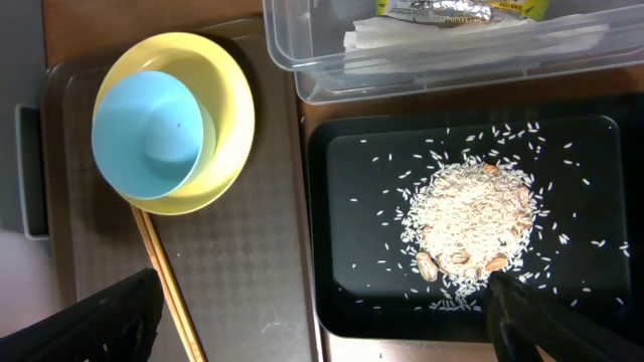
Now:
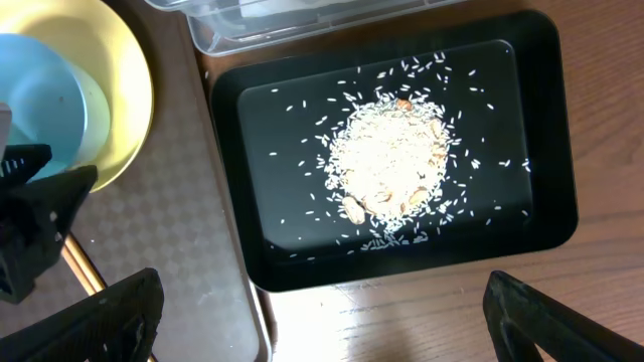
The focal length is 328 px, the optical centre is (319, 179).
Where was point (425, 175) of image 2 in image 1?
[506, 243]
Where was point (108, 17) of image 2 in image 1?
[228, 64]
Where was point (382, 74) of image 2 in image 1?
[471, 138]
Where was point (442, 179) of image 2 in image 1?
[524, 249]
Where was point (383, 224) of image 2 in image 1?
[456, 286]
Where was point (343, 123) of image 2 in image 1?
[426, 179]
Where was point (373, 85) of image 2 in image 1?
[461, 147]
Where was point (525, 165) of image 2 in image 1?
[623, 249]
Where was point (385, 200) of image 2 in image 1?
[462, 262]
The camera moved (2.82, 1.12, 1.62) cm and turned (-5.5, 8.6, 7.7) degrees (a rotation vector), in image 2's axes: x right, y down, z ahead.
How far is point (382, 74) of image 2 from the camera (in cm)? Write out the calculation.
Match in image 1: (471, 138)
Lens distortion: small
Corrected for the turn = (471, 138) rotated by (5.5, -8.6, -7.7) degrees = (409, 92)
Shift in x = 409 − 382 = 27 px
Pixels from centre = 409 − 319 = 90 px
Depth = (focal length × move right − pixels from centre × move ahead) / shift = (328 × 2.82 − 90 × 1.62) / 27 = (924.96 − 145.8) / 27 = 779.16 / 27 = 28.9 cm
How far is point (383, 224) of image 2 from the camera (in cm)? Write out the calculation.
Match in image 1: (456, 286)
Lens distortion: small
Corrected for the turn = (456, 286) rotated by (5.5, -8.6, -7.7) degrees = (409, 233)
Shift in x = 409 − 383 = 26 px
Pixels from centre = 409 − 319 = 90 px
Depth = (focal length × move right − pixels from centre × move ahead) / shift = (328 × 2.82 − 90 × 1.62) / 26 = (924.96 − 145.8) / 26 = 779.16 / 26 = 30.0 cm
